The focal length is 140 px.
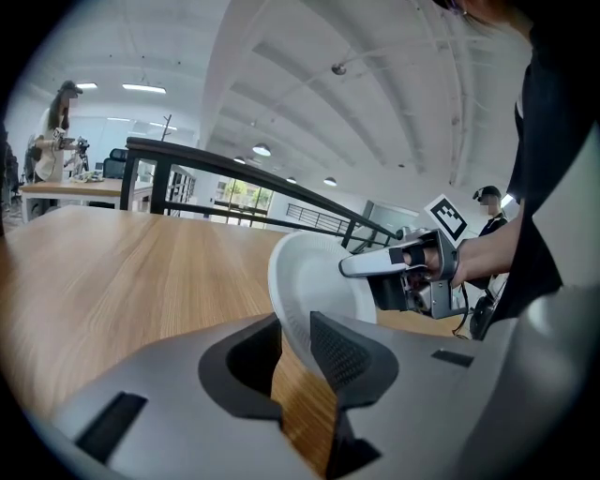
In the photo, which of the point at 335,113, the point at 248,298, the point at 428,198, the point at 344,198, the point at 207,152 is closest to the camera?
the point at 248,298

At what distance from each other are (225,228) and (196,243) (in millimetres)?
191

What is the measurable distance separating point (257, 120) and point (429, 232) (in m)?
5.693

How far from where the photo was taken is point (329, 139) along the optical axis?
4374mm

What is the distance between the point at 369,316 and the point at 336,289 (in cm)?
5.9

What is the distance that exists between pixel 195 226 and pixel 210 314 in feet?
1.200

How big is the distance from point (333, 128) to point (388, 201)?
3565mm

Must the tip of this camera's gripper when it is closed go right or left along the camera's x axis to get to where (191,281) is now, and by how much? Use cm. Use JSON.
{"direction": "left", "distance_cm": 16.9}

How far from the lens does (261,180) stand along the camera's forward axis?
64.3 centimetres

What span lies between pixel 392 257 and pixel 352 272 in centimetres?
5.6

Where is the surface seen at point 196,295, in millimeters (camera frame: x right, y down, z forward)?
(-137, 71, 159)

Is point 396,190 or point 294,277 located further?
point 396,190

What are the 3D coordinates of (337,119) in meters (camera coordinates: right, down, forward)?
(1.103, -3.524, 3.236)

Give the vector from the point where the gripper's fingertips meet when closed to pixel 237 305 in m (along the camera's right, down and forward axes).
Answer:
(-0.091, 0.031, 0.064)

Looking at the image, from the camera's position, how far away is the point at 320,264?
180 mm

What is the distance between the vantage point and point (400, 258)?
15.8cm

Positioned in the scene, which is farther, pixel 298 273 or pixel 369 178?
pixel 369 178

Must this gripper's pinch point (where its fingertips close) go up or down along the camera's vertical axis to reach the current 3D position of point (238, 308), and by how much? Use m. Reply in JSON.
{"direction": "down", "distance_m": 0.034}

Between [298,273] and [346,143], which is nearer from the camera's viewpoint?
[298,273]

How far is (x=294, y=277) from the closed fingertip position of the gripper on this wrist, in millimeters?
48

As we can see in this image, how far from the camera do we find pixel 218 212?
0.599 m

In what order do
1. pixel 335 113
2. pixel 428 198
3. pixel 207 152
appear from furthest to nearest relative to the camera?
pixel 428 198 → pixel 335 113 → pixel 207 152

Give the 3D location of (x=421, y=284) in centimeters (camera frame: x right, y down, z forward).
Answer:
(17.6, 6.1, 16.3)

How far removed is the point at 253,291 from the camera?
0.708 ft

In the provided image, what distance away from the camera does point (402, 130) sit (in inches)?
96.97

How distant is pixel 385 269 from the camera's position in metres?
0.161

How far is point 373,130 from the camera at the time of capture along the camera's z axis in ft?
10.751
